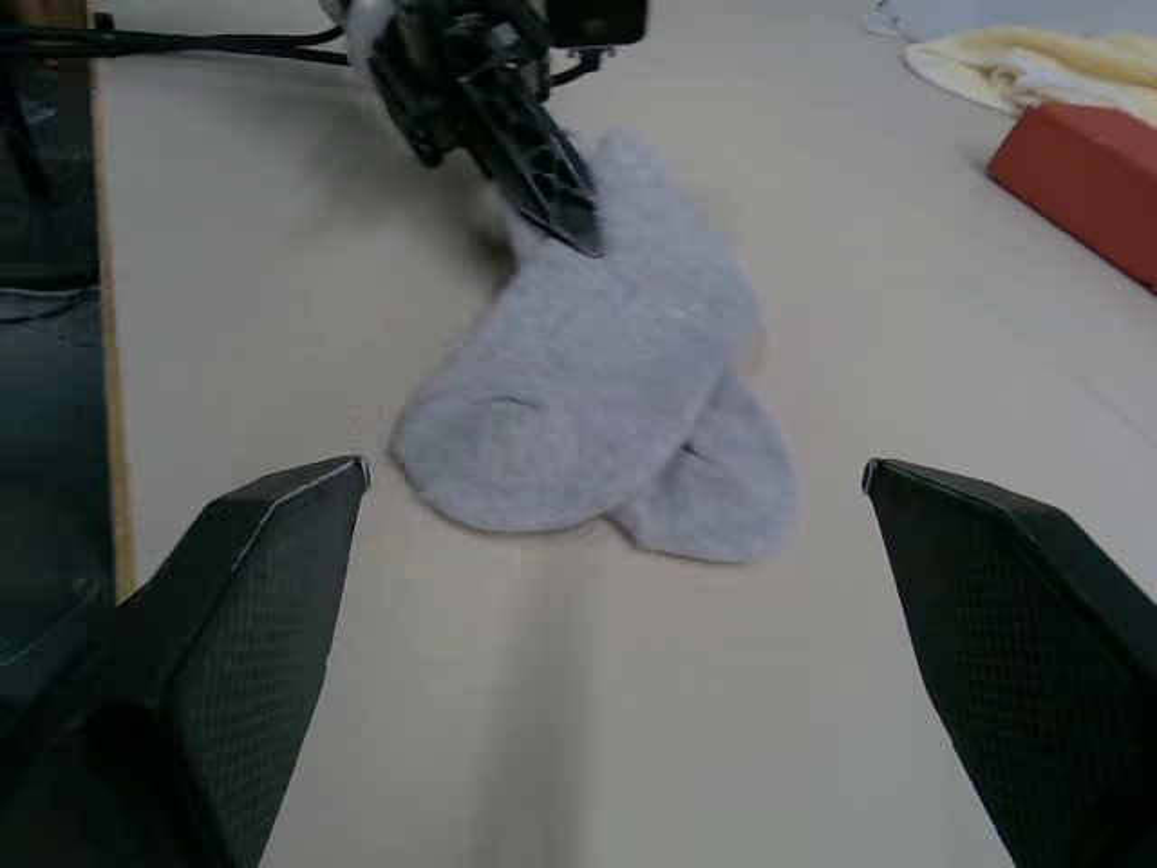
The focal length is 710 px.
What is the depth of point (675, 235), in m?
0.26
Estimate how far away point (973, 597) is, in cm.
7.6
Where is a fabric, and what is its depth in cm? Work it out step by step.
Position in the image: (581, 384)
Opposite edges: (499, 298), (688, 435)
Size in pixels = √((688 − 499)² + (435 − 298)²) = 233 px
Real size ≈ 7.7 cm
Distance from the camera = focal length × real size ÷ size in pixels = 710 × 7.7 ÷ 233 = 23.5 cm
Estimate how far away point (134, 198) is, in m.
0.26
